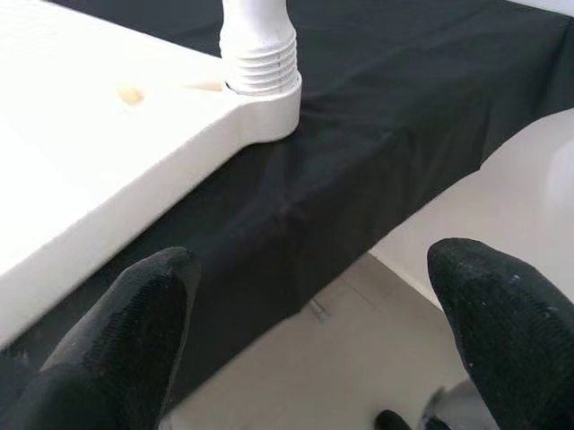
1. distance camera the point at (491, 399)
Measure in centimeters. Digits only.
7.3
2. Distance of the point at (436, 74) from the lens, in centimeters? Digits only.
30.6
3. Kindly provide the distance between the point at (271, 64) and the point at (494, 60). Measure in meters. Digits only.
0.223
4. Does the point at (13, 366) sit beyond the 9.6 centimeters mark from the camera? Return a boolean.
true
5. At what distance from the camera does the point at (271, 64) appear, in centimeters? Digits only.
22.3
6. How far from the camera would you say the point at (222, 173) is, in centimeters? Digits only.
24.6
